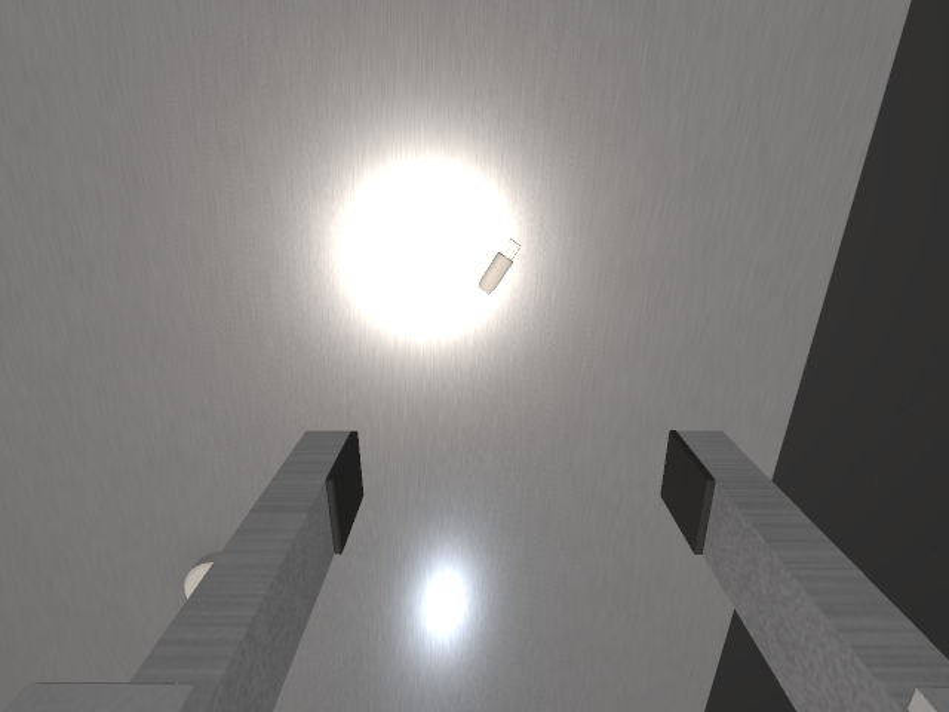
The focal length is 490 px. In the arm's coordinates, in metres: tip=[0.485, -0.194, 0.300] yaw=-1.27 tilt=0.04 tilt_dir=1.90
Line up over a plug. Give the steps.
Plug: at (498, 267)
Going straight down, the gripper lands at: (505, 279)
Gap right in the image ≈ -0.007 m
Gap up in the image ≈ 0.013 m
Image right, in the arm's axes = (cos(yaw), sin(yaw)) = (cos(-1.27), sin(-1.27)) = (0.296, -0.955)
Image up, in the arm's axes = (-sin(yaw), cos(yaw)) = (0.955, 0.296)
Move = gap right · image right + gap up · image up = -0.007 · (0.296, -0.955) + 0.013 · (0.955, 0.296) = (0.010, 0.011) m
Target = tip + move = (0.485, -0.194) + (0.010, 0.011) = (0.495, -0.183) m
Length of the move = √(0.010² + 0.011²) = 0.015 m
Lined up before the move (within 0.02 m)? 0.015 < 0.02, so yes
